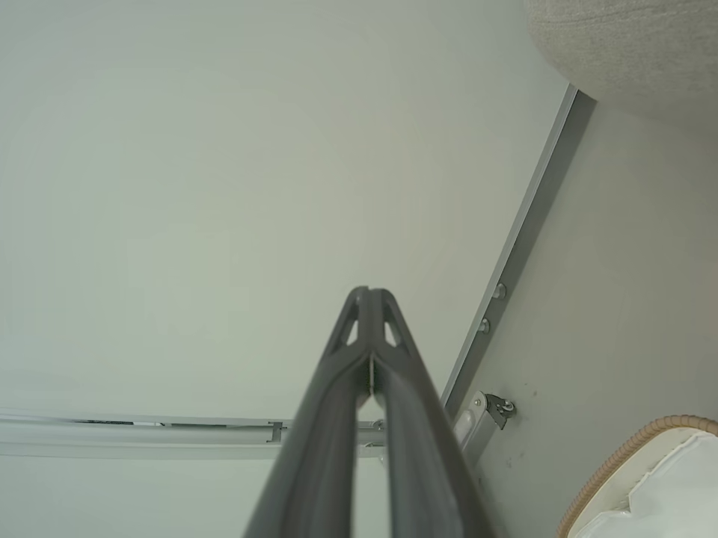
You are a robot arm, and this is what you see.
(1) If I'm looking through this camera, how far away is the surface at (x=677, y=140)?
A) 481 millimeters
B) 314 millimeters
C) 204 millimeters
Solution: A) 481 millimeters
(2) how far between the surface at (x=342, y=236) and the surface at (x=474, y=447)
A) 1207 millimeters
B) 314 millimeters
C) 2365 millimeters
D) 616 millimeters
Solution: D) 616 millimeters
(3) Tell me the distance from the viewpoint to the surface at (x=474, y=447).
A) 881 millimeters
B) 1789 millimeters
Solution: A) 881 millimeters
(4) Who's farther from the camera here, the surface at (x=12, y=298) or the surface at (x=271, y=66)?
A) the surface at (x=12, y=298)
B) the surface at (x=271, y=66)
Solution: A) the surface at (x=12, y=298)
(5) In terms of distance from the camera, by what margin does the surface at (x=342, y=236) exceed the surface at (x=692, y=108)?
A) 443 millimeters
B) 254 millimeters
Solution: A) 443 millimeters
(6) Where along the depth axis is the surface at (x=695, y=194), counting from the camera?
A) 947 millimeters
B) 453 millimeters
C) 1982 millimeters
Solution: B) 453 millimeters
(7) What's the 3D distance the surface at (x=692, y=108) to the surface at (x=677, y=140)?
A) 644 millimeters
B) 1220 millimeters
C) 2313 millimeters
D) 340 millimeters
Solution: D) 340 millimeters
